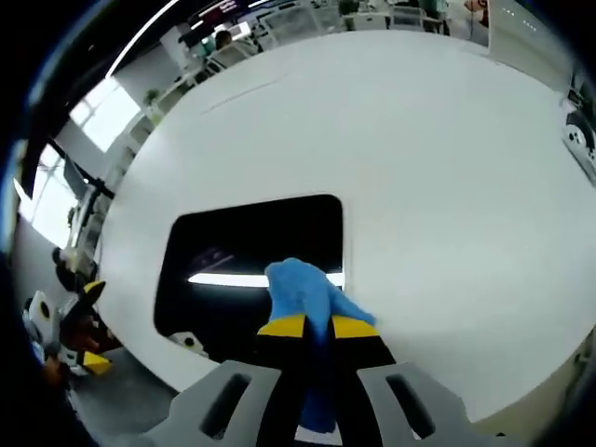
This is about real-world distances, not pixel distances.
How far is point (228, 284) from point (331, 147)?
179 millimetres

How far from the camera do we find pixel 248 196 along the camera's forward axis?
0.211 metres

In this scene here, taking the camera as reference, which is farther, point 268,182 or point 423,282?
point 268,182

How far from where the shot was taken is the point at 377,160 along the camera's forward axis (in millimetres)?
182

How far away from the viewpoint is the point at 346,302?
0.363ft

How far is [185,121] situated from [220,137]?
31.7cm

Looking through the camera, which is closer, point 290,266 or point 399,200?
point 290,266

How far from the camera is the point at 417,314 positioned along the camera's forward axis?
116mm

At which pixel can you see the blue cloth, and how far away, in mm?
(303, 293), 112 mm

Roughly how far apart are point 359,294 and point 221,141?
319 mm

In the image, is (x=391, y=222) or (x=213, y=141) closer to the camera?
(x=391, y=222)

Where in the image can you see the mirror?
(242,251)

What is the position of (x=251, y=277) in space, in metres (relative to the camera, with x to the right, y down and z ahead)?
(-0.049, 0.044, 0.161)

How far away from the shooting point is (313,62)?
0.372 meters

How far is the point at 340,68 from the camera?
314 mm

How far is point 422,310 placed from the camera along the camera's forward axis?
11.6cm

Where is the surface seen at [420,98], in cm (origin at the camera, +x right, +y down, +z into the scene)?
(16.8, -19.5, 21.1)

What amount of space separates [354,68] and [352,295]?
421 millimetres

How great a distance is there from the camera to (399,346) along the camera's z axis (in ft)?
0.361
